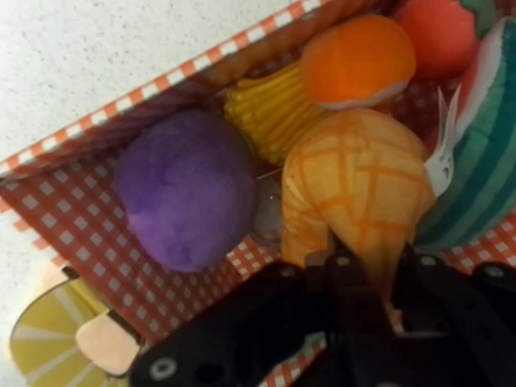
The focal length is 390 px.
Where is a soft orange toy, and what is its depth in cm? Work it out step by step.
Pixel: (358, 57)
Opposite edges: (305, 86), (411, 42)
Apparent span = √((411 − 305)² + (86 − 42)²) = 115 px
Real span ≈ 4.8 cm
Depth = focal length × real span / apparent span = 390 × 4.8 / 115 = 16.3 cm
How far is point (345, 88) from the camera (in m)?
0.17
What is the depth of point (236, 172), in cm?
19.3
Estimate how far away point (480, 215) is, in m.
0.18
